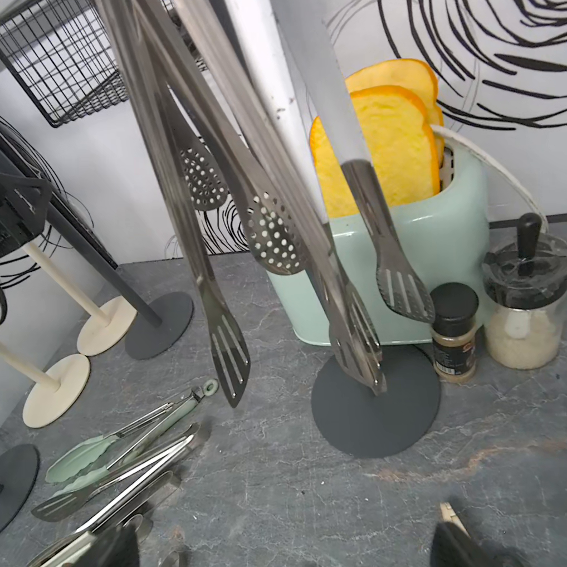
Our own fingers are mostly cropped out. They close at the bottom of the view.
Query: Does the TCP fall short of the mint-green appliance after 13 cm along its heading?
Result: Yes.
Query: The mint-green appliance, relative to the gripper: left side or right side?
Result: Right.
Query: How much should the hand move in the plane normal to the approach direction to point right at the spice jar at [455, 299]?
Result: 14.5 cm to the right, then 3.3 cm down.
